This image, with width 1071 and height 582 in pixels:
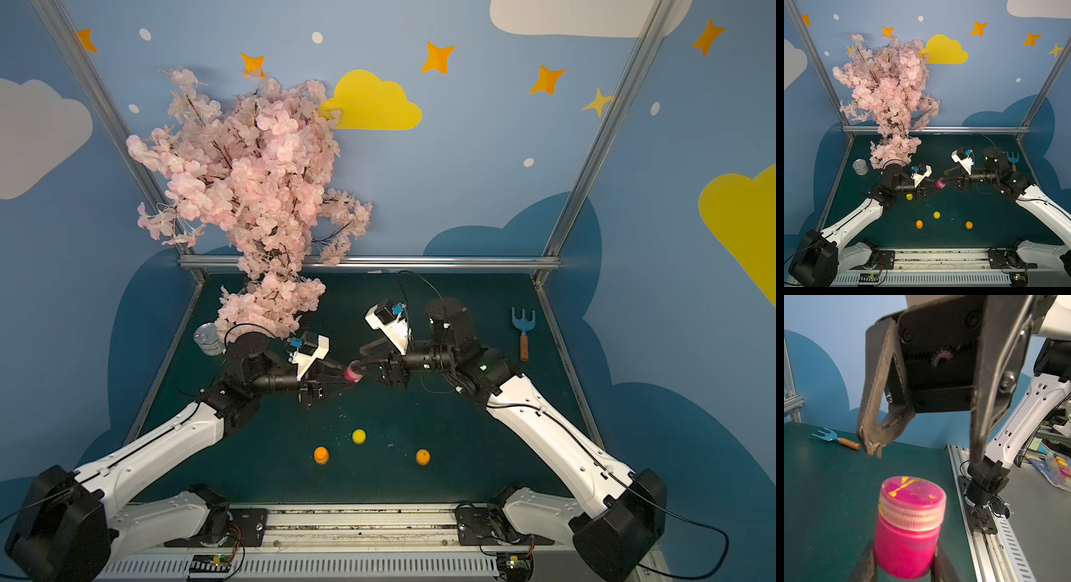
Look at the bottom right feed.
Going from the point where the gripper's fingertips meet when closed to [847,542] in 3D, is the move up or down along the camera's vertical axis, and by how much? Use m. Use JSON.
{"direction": "down", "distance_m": 0.142}

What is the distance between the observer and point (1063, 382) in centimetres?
37.5

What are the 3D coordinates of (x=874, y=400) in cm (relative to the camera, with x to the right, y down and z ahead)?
(-3.0, -1.9, 8.7)

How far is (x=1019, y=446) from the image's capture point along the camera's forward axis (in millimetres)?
410

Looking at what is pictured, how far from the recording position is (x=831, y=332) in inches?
20.63

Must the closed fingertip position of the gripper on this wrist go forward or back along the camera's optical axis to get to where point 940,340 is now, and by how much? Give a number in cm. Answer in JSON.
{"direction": "forward", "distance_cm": 2.3}

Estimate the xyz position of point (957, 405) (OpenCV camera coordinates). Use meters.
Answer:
(0.022, -0.024, 0.137)

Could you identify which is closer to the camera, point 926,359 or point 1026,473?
point 926,359

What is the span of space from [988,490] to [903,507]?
1.347 feet

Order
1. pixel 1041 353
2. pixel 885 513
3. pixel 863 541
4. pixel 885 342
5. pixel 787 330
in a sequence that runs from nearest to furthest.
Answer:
pixel 885 513 < pixel 885 342 < pixel 863 541 < pixel 1041 353 < pixel 787 330

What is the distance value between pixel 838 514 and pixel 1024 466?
2.503 feet

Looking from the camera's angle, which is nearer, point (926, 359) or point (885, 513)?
point (885, 513)

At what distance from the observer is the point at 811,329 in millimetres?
515

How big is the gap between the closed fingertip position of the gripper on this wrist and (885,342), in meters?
0.111

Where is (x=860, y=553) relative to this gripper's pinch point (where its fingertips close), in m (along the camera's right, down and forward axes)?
(-0.117, 0.154, 0.196)

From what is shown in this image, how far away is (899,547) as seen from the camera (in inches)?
2.77

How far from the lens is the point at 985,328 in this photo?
86mm

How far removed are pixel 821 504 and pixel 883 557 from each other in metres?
0.369

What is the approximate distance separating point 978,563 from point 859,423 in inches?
15.86

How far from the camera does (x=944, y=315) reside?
0.346ft

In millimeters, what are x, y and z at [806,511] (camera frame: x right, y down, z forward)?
(-275, 156, 316)

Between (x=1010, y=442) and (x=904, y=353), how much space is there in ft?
1.178

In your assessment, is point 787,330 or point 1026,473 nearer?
point 787,330

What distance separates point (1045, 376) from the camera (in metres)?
0.394

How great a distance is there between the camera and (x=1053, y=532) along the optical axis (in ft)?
1.618

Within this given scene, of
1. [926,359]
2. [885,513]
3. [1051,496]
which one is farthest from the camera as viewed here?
[1051,496]

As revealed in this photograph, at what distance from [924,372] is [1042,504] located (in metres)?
0.638
